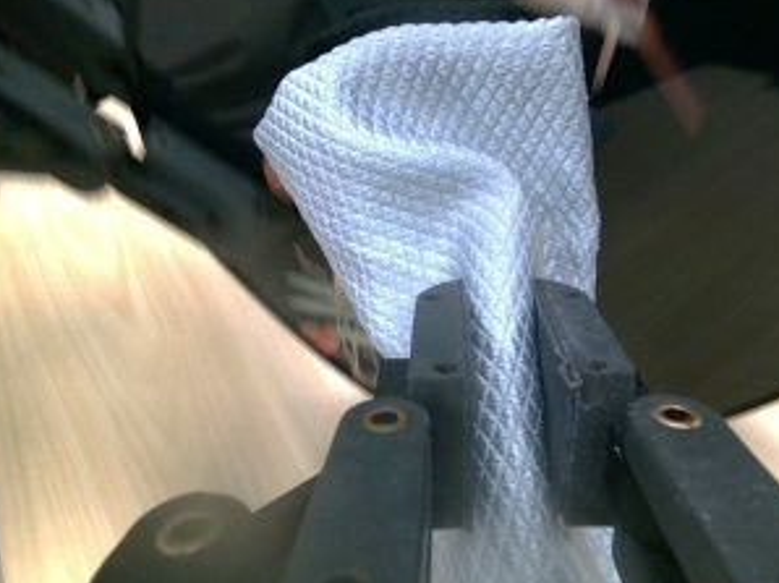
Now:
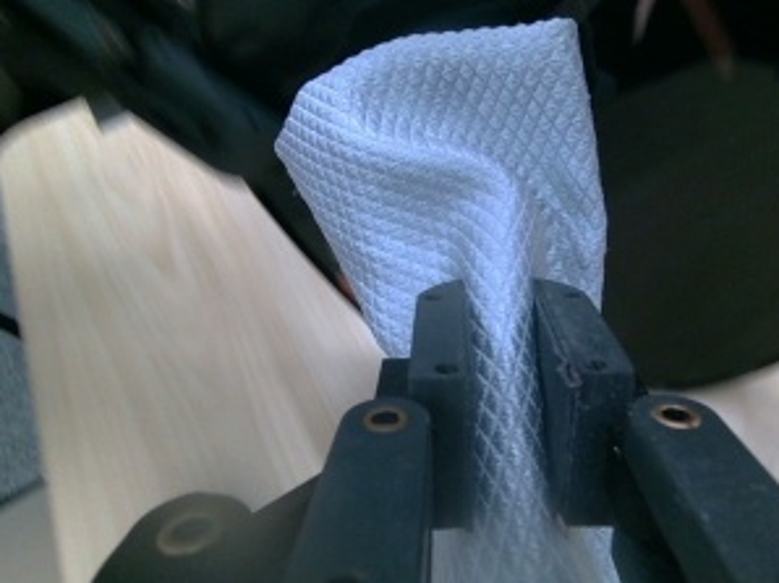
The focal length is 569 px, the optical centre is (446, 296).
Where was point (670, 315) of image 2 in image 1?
[651, 365]
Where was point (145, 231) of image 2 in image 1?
[103, 273]
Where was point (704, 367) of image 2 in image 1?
hidden
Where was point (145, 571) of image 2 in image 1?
on the gripper
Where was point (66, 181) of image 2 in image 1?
[19, 220]
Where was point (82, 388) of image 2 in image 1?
[36, 448]
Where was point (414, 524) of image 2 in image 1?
on the gripper
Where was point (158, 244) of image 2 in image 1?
[117, 287]
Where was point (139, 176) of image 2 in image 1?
[97, 213]
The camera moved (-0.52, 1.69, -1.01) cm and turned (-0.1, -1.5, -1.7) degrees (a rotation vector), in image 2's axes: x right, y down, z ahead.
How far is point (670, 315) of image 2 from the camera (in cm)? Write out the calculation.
Same point in image 1: (651, 365)
Lens distortion: small
Without the rotation = (651, 365) rotated by (0.1, 1.5, 1.7) degrees = (666, 371)
Shift in y = 371 − 315 = 56 px
Pixels from centre = 371 − 296 = 75 px
Depth = (focal length × move down − pixels from centre × move ahead) ÷ shift = (569 × 1.69 − 75 × (-1.01)) ÷ 56 = (961.61 − (-75.75)) ÷ 56 = 1037.36 ÷ 56 = 18.5 cm
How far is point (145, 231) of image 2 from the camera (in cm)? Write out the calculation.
Same point in image 1: (103, 273)
Lens distortion: small
Without the rotation = (103, 273) rotated by (0.1, 1.5, 1.7) degrees = (124, 263)
Shift in y = 263 − 231 = 32 px
Pixels from centre = 263 − 296 = -33 px
Depth = (focal length × move down − pixels from centre × move ahead) ÷ shift = (569 × 1.69 − (-33) × (-1.01)) ÷ 32 = (961.61 − 33.33) ÷ 32 = 928.28 ÷ 32 = 29.0 cm
